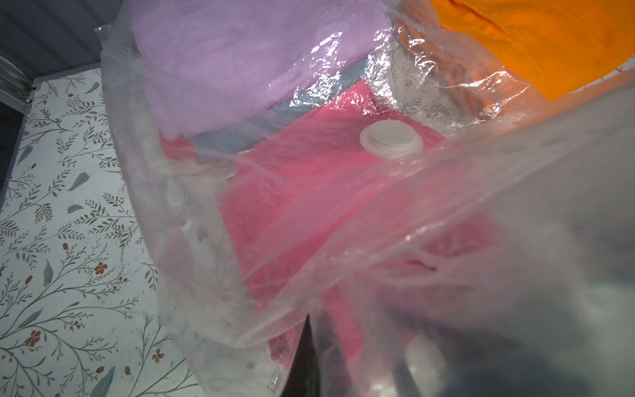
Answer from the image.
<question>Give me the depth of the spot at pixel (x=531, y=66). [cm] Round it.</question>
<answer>around 24 centimetres</answer>
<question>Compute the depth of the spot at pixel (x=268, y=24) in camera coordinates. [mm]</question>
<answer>around 214 millimetres</answer>
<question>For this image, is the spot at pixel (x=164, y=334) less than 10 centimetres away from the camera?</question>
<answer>nope</answer>
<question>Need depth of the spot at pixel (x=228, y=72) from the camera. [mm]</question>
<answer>around 214 millimetres</answer>
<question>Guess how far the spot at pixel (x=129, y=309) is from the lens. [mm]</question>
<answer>around 250 millimetres</answer>
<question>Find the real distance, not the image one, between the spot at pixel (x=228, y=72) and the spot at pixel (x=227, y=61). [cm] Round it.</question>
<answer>around 1 centimetre</answer>
